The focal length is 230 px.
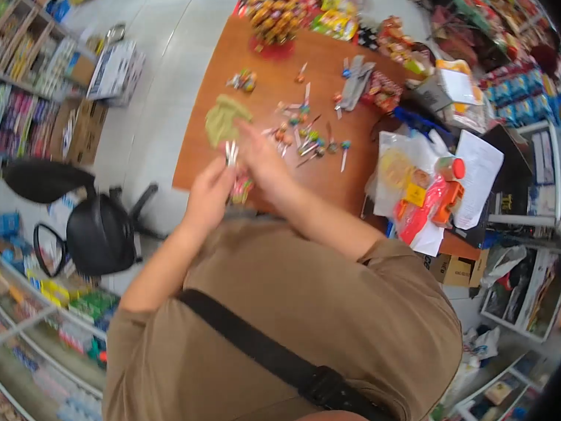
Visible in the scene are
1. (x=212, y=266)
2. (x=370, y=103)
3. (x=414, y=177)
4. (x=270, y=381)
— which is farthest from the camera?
(x=370, y=103)

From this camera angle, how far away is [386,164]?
503mm

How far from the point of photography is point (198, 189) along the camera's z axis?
0.283 metres

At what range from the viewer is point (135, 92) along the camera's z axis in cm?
119.8

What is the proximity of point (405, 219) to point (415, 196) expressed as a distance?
2.48 inches

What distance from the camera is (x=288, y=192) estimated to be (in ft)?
1.054

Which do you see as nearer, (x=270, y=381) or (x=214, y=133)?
(x=270, y=381)

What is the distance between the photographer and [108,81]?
99.9 cm

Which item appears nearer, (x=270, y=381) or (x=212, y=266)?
(x=270, y=381)

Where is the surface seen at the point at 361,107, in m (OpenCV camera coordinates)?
(0.239, -0.286, 0.568)

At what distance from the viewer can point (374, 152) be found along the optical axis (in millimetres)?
617

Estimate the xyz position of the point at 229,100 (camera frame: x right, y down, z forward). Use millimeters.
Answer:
(-121, -269, 501)

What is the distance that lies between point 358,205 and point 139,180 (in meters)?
1.297

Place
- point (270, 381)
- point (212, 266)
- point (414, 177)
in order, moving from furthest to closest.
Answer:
point (414, 177), point (212, 266), point (270, 381)

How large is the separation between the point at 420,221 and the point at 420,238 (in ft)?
0.144

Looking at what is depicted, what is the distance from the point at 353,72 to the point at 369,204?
1.277 feet

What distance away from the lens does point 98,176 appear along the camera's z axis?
119.4 centimetres

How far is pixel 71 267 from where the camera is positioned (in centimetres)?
105.8

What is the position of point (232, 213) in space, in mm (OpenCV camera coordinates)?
(-116, 8, 546)

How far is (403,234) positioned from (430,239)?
4.77 inches

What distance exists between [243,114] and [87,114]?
130.5 cm

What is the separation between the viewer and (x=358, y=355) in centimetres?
15.1

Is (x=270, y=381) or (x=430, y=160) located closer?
(x=270, y=381)
